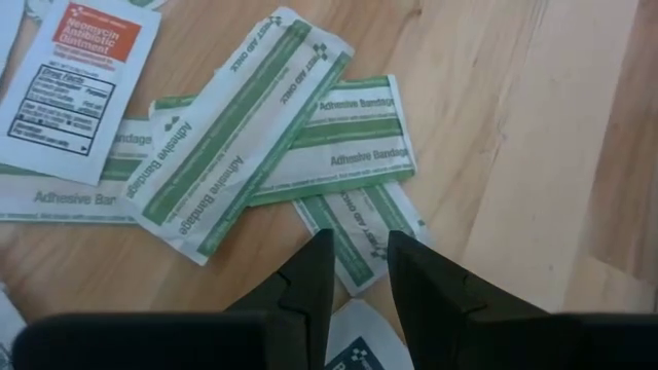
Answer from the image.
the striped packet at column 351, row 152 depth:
0.12 m
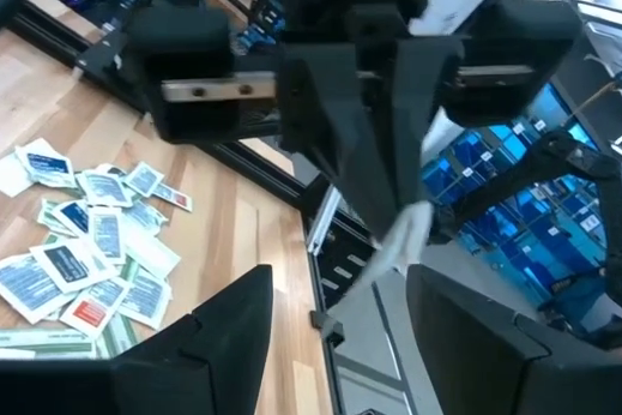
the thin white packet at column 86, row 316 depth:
0.31 m
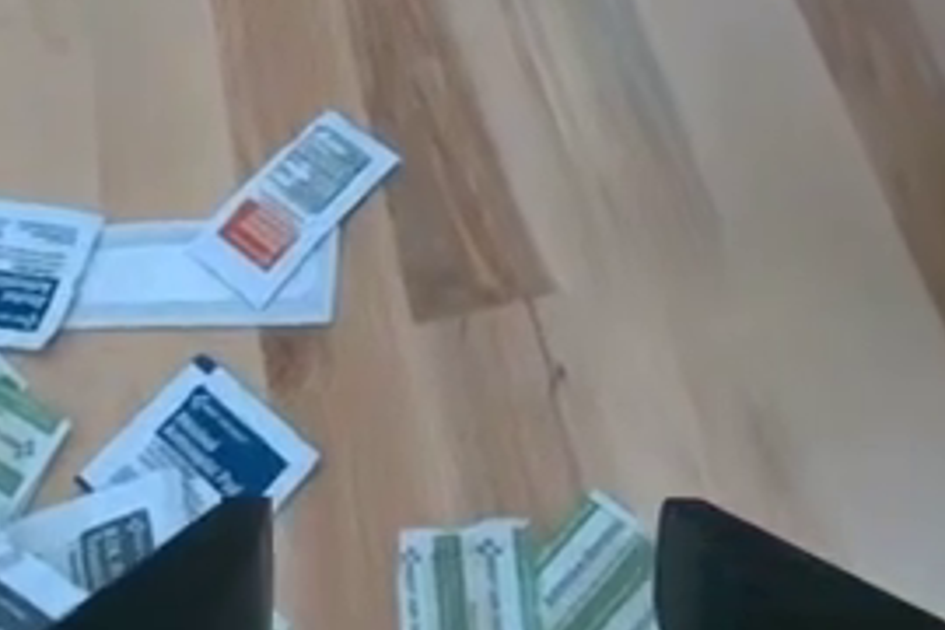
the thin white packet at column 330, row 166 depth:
0.34 m
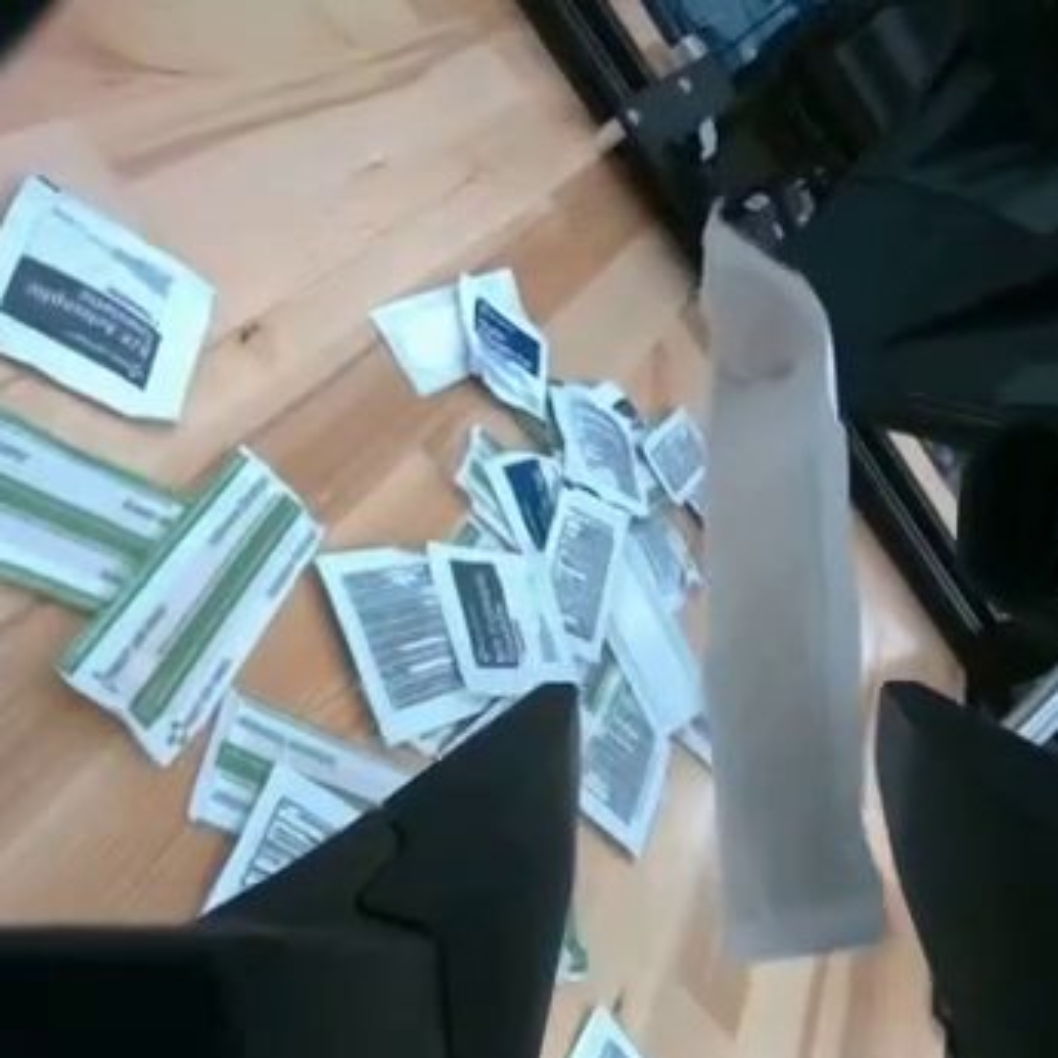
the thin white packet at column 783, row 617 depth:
0.11 m
